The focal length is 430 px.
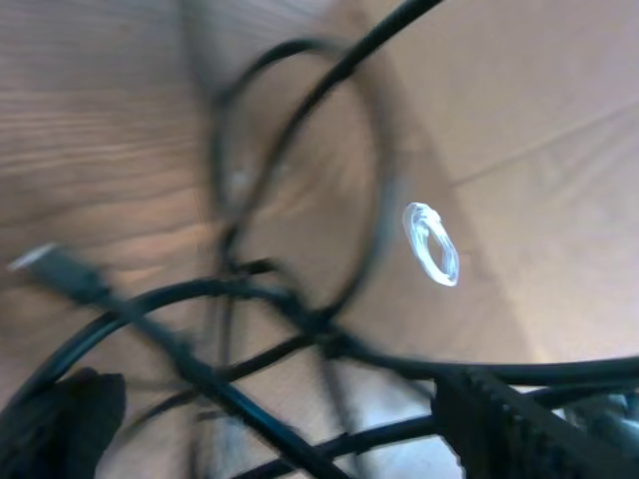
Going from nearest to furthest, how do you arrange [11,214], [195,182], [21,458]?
[21,458] → [11,214] → [195,182]

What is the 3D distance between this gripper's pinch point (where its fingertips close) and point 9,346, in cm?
16.6

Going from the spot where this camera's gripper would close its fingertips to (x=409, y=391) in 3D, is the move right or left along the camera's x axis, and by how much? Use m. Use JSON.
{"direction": "right", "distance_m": 0.099}

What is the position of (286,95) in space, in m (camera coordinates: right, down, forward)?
(-0.037, -0.159, 0.474)

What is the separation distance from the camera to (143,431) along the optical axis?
0.735ft

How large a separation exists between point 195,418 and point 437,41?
2.388 ft

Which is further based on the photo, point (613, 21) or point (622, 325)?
point (622, 325)

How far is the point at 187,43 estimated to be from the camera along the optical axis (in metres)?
0.373

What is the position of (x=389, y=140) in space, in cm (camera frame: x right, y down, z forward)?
(10.2, -14.7, 65.3)

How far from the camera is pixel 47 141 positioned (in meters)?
0.240

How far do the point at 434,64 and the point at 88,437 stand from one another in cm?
80.7

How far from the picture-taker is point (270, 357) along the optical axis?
0.317 m

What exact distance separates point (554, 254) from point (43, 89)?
772mm

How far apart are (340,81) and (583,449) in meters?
0.586

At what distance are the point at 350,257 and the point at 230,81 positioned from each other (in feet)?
0.688

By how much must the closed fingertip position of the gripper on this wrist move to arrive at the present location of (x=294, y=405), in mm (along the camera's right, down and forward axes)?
(-9, 88, 223)

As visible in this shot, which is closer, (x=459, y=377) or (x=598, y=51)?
(x=459, y=377)

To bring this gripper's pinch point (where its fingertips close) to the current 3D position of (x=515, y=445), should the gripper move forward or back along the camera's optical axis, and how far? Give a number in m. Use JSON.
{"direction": "back", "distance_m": 0.021}

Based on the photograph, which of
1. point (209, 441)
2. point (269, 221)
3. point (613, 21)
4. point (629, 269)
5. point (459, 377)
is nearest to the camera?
point (459, 377)

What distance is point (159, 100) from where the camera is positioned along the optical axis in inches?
12.67

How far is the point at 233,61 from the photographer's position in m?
0.418

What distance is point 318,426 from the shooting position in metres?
0.329

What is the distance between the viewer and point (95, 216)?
0.246 m

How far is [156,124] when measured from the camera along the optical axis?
0.310 metres

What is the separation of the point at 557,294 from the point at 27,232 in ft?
2.636

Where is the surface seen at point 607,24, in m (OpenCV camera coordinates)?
(0.408, -0.306, 0.650)

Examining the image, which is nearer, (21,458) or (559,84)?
(21,458)
